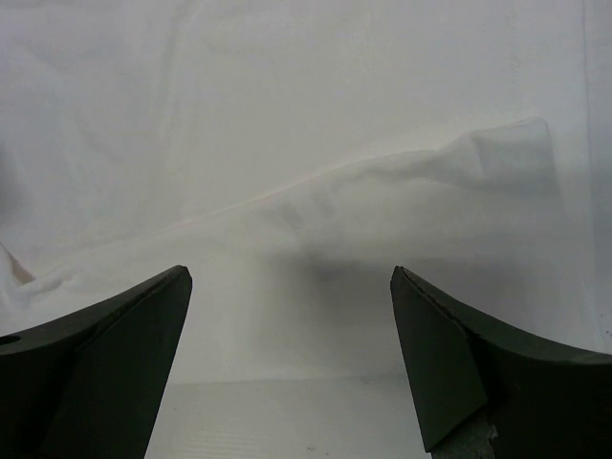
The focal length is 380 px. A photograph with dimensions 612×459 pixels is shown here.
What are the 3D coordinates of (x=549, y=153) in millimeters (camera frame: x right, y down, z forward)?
(109, -37, 166)

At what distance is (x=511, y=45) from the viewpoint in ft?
0.53

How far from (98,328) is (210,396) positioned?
20.9 centimetres

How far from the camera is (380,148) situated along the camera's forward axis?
0.618ft

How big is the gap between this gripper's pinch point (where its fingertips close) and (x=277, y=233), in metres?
0.07

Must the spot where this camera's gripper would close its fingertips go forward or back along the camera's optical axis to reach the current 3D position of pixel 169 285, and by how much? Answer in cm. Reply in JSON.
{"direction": "back", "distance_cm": 2.2}

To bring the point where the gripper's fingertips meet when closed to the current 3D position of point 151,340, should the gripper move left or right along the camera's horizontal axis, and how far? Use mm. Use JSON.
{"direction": "left", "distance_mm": 41}

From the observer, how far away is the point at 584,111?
0.520ft

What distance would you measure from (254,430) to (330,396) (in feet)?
0.23

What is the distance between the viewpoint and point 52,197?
0.27 m

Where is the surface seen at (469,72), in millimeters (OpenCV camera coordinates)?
(74, -74, 168)

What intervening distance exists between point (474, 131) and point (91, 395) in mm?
177

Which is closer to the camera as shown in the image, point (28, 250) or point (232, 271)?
point (232, 271)

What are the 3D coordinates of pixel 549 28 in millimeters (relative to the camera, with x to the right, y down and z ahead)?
(102, -87, 155)

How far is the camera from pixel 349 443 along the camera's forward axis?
243 mm

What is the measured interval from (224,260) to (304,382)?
9.4 cm

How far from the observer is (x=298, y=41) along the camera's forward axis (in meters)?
0.19

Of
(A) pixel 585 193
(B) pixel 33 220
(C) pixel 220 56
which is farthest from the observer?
(B) pixel 33 220

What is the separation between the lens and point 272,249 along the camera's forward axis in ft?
0.73

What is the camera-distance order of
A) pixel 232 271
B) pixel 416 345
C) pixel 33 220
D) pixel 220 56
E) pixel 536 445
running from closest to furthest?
pixel 536 445 < pixel 416 345 < pixel 220 56 < pixel 232 271 < pixel 33 220

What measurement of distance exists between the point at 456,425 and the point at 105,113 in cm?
25.0

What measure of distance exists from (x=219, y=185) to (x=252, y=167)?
0.03 meters

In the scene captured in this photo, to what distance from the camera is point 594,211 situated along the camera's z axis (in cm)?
16.7

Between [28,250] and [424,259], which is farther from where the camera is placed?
[28,250]

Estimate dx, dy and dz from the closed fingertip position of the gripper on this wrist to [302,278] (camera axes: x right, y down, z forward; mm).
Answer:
(4, 9, 72)

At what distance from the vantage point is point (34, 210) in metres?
0.28

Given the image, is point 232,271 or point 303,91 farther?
point 232,271
